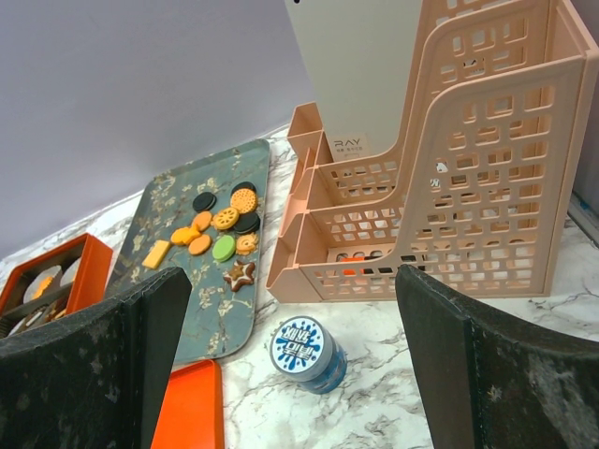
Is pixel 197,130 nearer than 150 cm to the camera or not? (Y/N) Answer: Y
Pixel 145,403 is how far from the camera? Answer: approx. 11.0 cm
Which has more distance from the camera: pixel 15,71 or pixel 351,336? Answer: pixel 15,71
